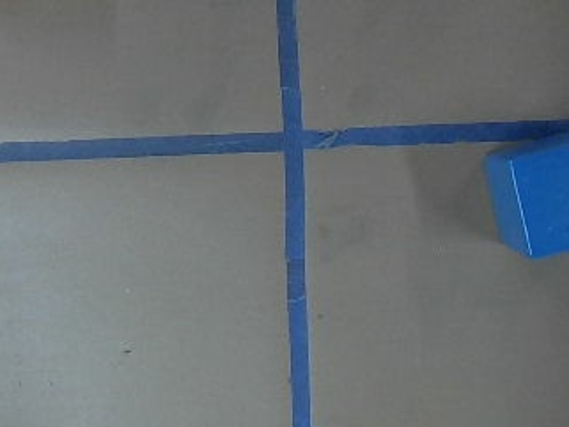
Input: Camera distance of the spot at x=477, y=128?
Output: about 17.0 inches
Input: How far is the spot at x=401, y=18 from me, looking through this camera?
Output: about 16.8 inches
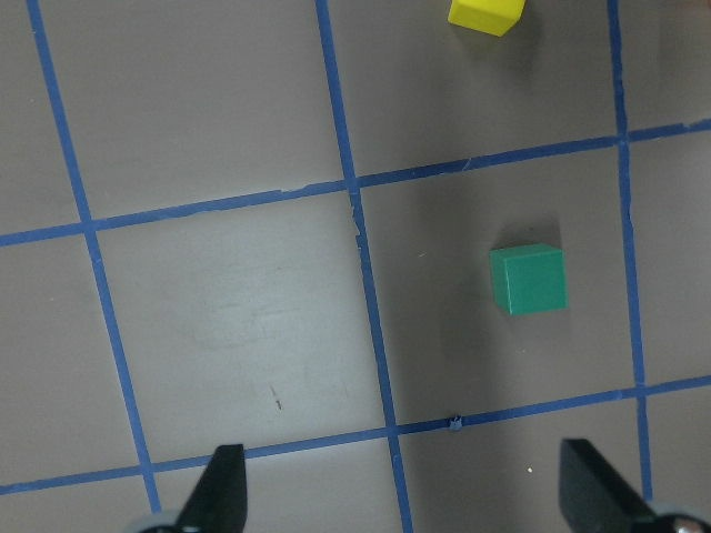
Input: Camera distance of the spot at x=199, y=66?
Output: about 17.4 inches
Input: How far is the spot at x=509, y=234 from me, looking through this camera?
Output: about 18.4 inches
